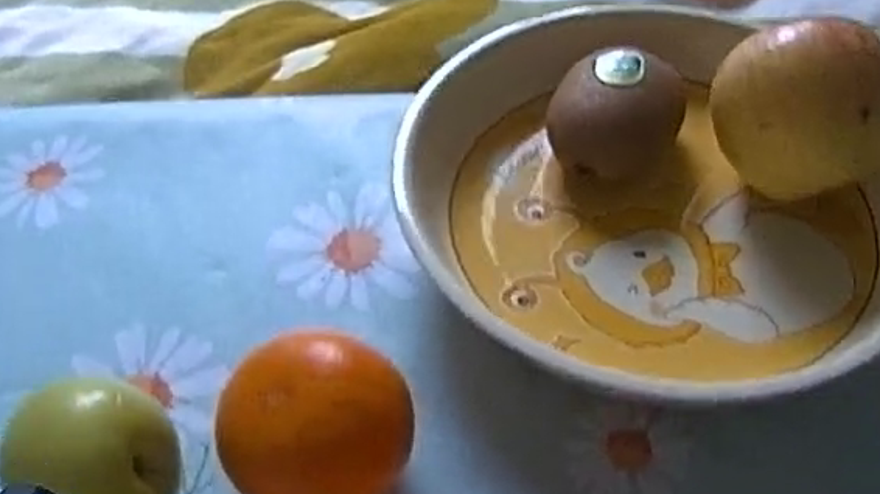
Query: Would you mind estimating how wide the kiwi at (610,123) is? Roughly is fine.
Result: 5 centimetres
Query: Which sits closer to the camera, the green apple at (100,446) or the kiwi at (610,123), in this frame?
Result: the green apple
